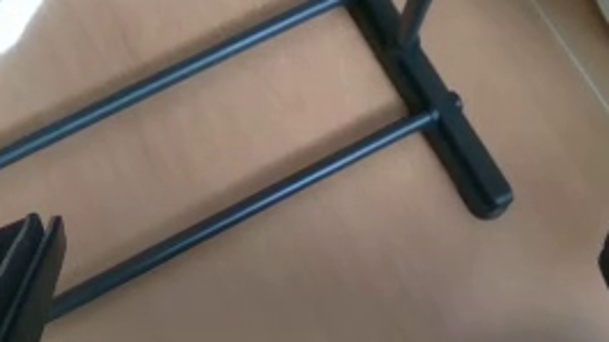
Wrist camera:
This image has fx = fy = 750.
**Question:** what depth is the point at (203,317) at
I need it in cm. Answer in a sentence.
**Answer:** The z-distance from the camera to the point at (203,317) is 73.8 cm.

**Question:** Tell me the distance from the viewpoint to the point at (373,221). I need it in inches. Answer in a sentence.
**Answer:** Looking through the camera, the point at (373,221) is about 30.9 in away.

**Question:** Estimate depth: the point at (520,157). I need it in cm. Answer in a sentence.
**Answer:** The point at (520,157) has a depth from the camera of 81.9 cm.

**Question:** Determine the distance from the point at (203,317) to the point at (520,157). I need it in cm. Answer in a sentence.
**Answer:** The segment joining the point at (203,317) and the point at (520,157) has a length of 37.5 cm.

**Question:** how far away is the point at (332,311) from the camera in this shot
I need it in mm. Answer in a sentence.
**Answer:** The range from the camera to the point at (332,311) is 750 mm.

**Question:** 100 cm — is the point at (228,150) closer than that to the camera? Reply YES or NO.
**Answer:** YES

